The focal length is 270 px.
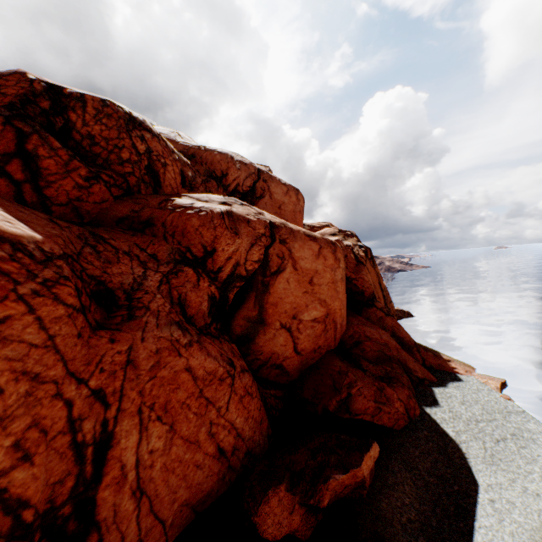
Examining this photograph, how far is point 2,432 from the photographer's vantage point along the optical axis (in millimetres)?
6043

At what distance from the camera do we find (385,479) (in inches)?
464

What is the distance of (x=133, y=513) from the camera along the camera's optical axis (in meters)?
8.42

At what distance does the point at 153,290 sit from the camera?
463 inches

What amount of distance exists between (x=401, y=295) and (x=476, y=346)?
133 feet

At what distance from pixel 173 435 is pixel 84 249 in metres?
7.55

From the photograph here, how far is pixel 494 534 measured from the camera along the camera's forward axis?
10.2 meters

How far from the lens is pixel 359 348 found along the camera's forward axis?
20250 millimetres

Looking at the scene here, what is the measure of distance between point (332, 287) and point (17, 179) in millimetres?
19234

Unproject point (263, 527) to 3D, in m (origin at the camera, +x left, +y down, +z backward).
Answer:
(0.23, 8.02, -8.48)

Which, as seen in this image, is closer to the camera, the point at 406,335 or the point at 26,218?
the point at 26,218

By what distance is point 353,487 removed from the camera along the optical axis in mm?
10195

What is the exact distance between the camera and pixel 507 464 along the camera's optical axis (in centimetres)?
1348

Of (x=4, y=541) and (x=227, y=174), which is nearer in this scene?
(x=4, y=541)

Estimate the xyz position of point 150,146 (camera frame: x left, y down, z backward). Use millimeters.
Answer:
(7904, -8182, -17750)

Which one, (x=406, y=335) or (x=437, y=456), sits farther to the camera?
(x=406, y=335)

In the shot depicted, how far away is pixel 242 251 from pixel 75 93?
1249 centimetres

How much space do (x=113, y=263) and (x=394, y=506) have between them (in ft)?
48.2

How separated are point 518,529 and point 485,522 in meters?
1.04

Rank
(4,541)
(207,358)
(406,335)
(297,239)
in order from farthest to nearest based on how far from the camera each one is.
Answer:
(406,335)
(297,239)
(207,358)
(4,541)

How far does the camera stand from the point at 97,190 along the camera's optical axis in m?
14.4

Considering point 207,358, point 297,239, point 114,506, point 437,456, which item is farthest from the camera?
point 297,239

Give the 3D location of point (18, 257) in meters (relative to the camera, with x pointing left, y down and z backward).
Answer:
(6.53, -0.34, -7.00)
